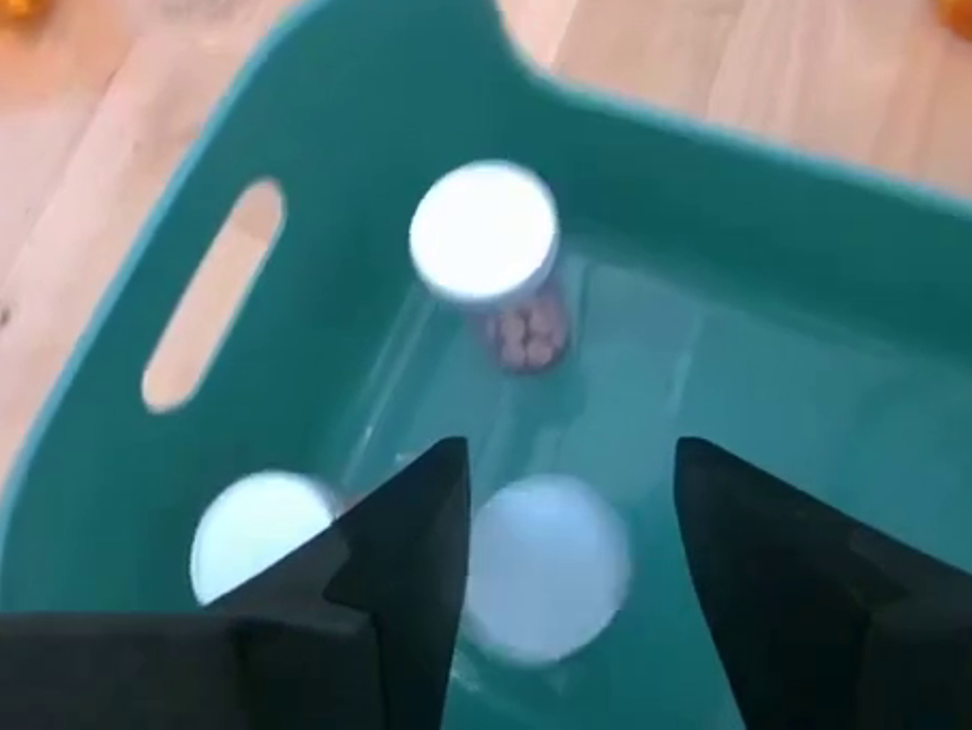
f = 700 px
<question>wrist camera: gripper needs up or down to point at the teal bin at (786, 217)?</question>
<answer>up</answer>
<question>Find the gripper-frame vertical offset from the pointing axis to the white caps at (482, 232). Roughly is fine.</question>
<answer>up 33 millimetres</answer>
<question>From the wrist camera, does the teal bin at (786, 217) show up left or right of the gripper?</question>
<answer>right</answer>
